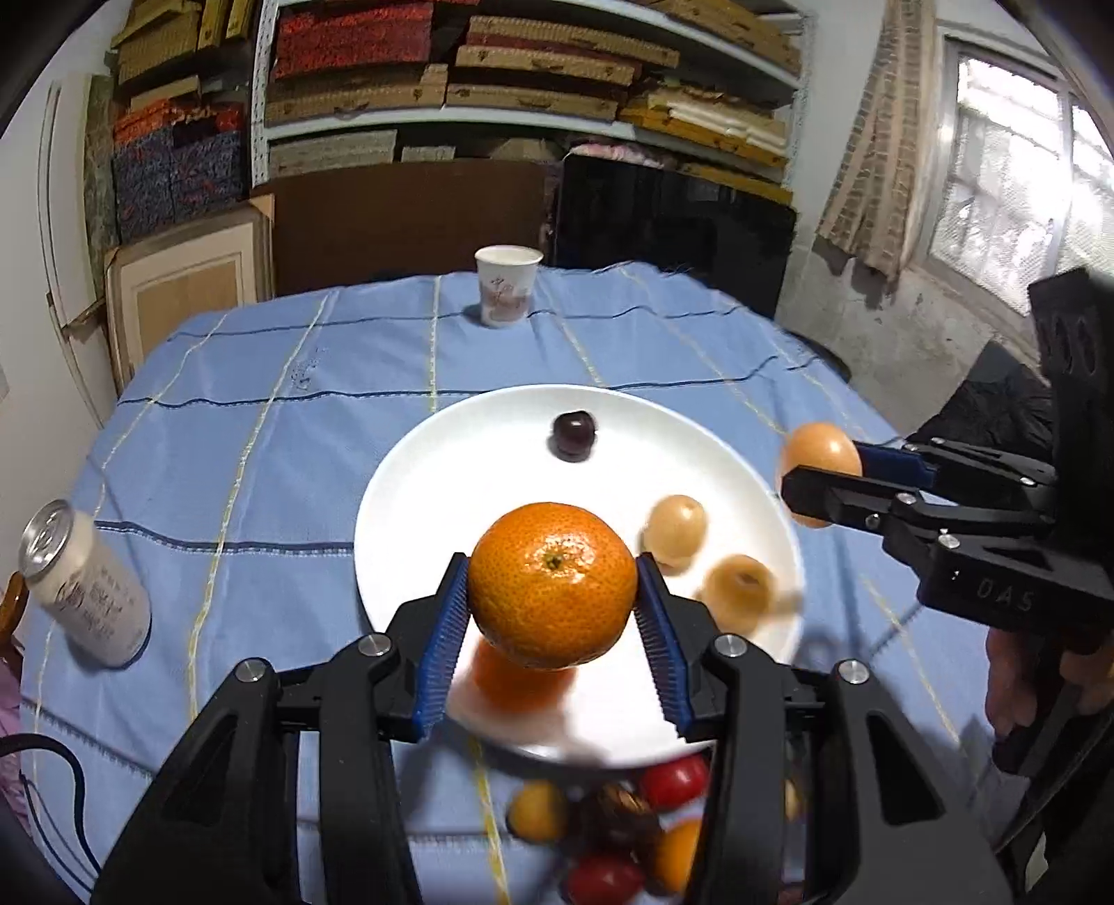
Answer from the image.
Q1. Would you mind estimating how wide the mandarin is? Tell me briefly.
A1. About 43 millimetres, judging by the image.

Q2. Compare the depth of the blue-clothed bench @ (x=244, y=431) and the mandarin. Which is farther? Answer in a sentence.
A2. That would be the blue-clothed bench.

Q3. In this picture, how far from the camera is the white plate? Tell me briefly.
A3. Approximately 264 millimetres.

